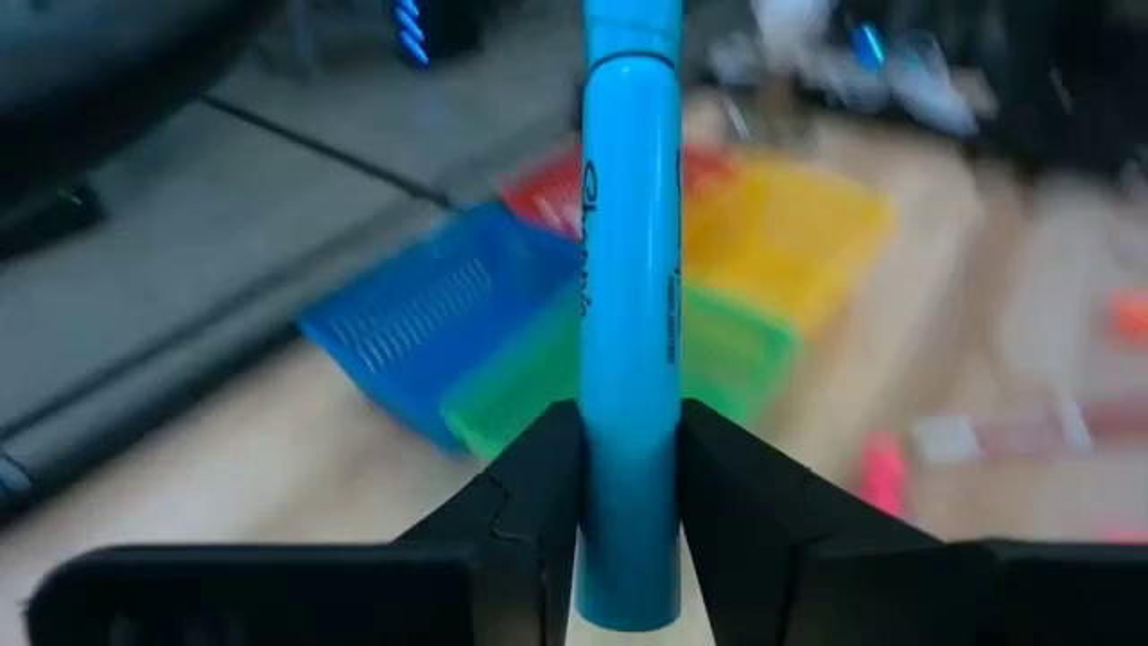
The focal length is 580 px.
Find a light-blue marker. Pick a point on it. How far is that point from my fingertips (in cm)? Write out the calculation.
Where the fingertips would meet: at (631, 429), depth ≈ 11.0 cm
Light-blue marker: at (632, 108), depth ≈ 9.2 cm
Forward = object depth - fingertip depth = 9.2 - 11.0 = -1.8 cm
Right of the fingertips ≈ -0.1 cm
Down from the fingertips ≈ -5.4 cm
Distance = √(forward² + right² + down²) = √((-1.8)² + (-0.1)² + (-5.4)²) = 5.7 cm
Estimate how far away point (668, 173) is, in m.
0.094
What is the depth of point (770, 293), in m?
0.411
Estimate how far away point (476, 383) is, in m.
0.281
